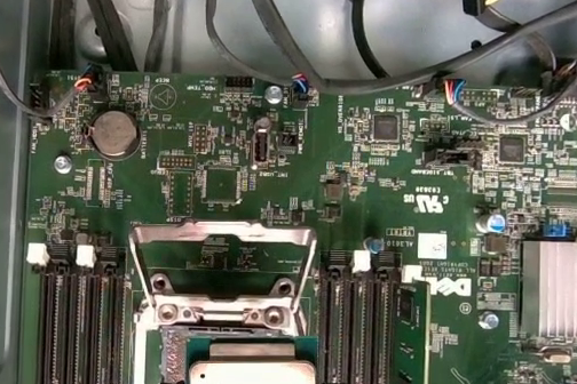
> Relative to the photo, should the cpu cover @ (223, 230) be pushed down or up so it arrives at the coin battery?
up
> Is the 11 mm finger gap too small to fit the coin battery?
yes
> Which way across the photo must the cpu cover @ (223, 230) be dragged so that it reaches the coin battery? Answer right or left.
left
